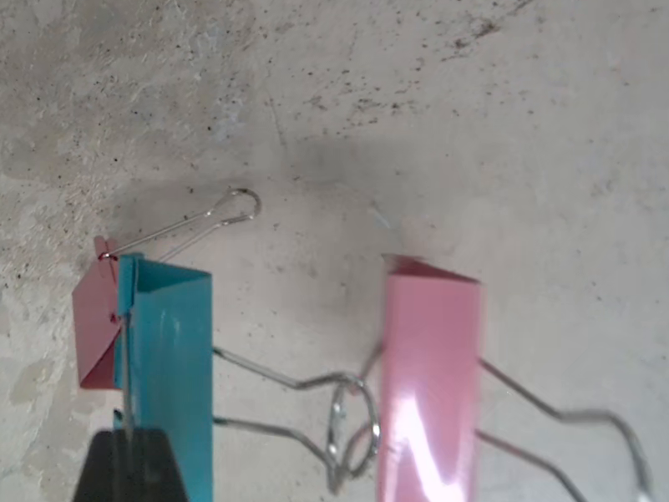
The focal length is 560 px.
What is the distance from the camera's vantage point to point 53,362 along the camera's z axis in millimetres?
213

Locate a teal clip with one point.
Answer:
[165,363]

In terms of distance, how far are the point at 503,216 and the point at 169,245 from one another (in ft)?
0.337

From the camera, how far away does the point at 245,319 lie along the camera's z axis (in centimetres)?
19.7

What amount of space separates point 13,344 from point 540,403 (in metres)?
0.182

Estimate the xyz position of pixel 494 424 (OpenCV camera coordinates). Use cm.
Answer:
(3.9, 4.3, 19.1)

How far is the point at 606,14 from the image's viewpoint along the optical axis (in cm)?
17.0

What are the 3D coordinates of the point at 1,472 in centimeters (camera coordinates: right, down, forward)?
(-13.8, 9.0, 22.4)

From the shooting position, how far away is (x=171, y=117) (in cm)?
19.1

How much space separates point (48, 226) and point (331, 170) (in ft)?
0.368

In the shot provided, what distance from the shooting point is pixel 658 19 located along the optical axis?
0.169 meters

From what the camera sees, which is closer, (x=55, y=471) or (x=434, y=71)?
(x=434, y=71)

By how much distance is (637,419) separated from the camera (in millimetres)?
185

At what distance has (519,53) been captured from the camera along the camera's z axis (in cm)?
17.4

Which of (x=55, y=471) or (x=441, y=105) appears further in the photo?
(x=55, y=471)

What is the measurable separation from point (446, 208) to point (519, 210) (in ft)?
0.057

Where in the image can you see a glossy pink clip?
[426, 392]

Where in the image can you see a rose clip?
(96, 330)

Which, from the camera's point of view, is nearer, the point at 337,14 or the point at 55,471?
the point at 337,14

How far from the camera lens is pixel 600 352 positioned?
0.603 feet
